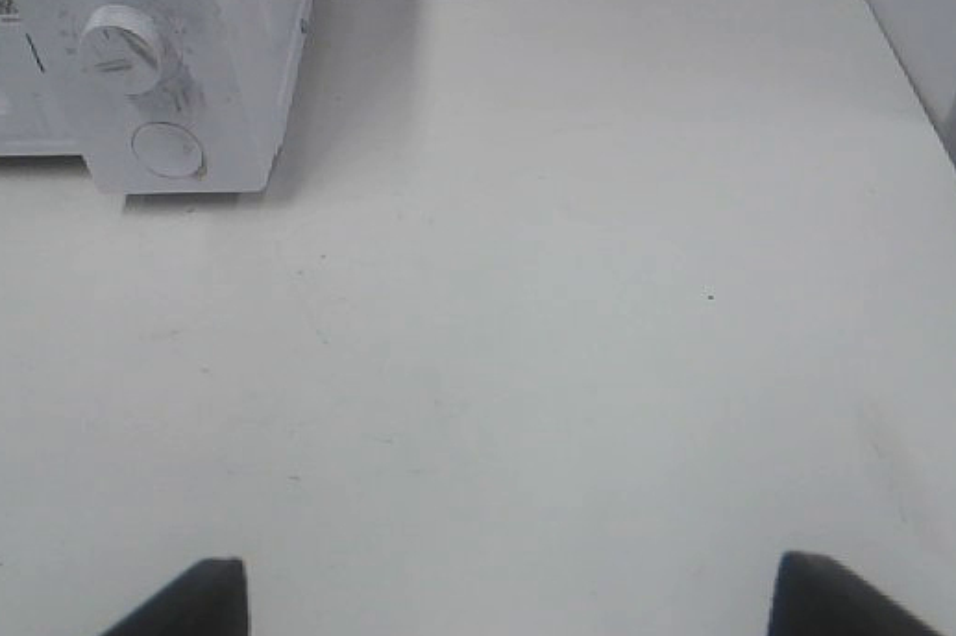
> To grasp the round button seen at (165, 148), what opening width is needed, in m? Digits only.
0.036
